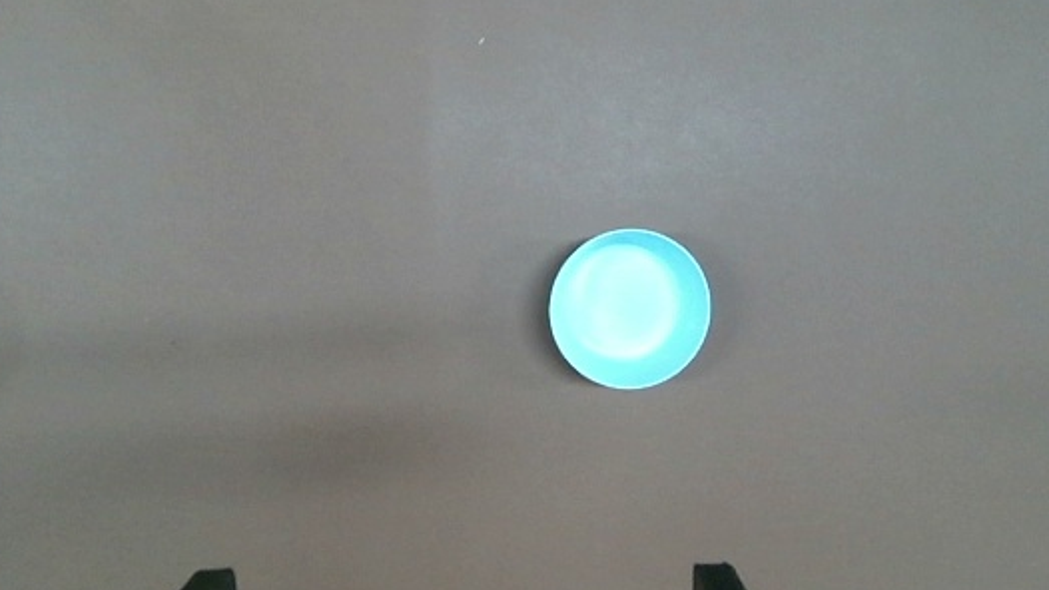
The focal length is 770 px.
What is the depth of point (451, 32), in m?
0.59
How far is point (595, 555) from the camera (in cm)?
63.6
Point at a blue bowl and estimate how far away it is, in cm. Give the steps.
Position in the image: (629, 303)
Endpoints: (549, 308), (708, 308)
Apparent size = 708 - 549 = 159 px
Actual size ≈ 12.1 cm
Depth = focal length * actual size / apparent size = 770 * 12.1 / 159 = 58.6 cm
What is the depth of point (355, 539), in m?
0.63
